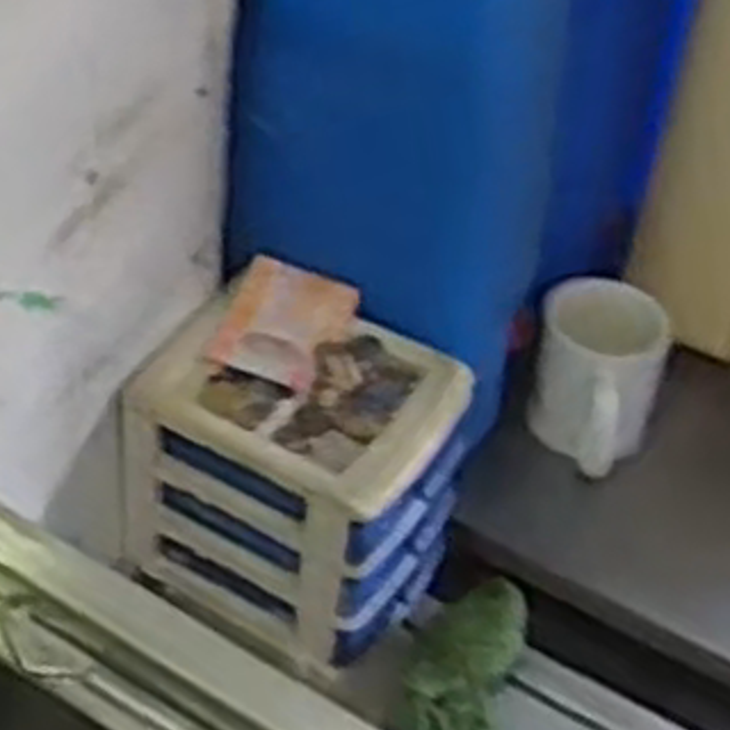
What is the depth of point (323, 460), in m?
0.87
